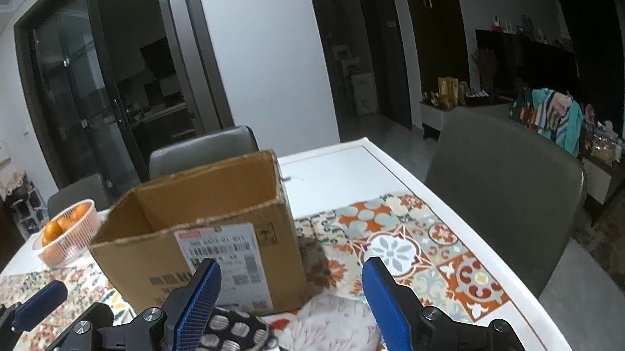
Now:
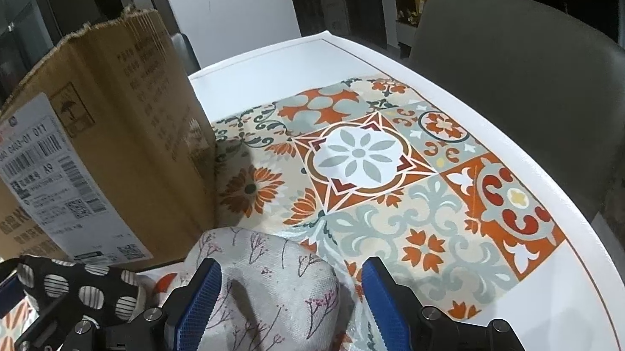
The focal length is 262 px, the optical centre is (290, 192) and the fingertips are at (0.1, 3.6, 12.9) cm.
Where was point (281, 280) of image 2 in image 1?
[354, 319]
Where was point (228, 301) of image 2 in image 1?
[327, 329]
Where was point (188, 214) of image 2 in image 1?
[305, 287]
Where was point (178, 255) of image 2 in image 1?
[288, 308]
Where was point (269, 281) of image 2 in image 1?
[348, 319]
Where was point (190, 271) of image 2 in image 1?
[304, 316]
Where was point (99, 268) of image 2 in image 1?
[244, 313]
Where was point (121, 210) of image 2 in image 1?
[269, 283]
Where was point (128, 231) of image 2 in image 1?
[266, 294]
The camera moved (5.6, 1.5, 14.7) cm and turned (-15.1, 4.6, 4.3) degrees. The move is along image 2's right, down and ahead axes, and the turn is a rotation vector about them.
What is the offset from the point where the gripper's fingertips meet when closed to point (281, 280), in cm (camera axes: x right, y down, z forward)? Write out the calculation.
Same point in image 1: (354, 319)
Lens distortion: too large to triangulate
Estimated depth ≈ 12.0 cm
Right of the camera ≈ -0.4 cm
Down from the camera ≈ 4.2 cm
Offset = (right, down, depth) − fingertips = (-0.4, 4.2, 12.0) − (0.1, 3.6, 12.9) = (-0.5, 0.6, -0.9) cm
If I closed now, would that point be between the fingertips? yes
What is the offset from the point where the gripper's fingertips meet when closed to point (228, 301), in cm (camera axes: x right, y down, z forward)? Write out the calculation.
Same point in image 1: (327, 329)
Lens distortion: too large to triangulate
Estimated depth ≈ 12.2 cm
Right of the camera ≈ -3.1 cm
Down from the camera ≈ 5.6 cm
Offset = (right, down, depth) − fingertips = (-3.1, 5.6, 12.2) − (0.1, 3.6, 12.9) = (-3.2, 2.0, -0.7) cm
If I closed now, would that point be between the fingertips? maybe
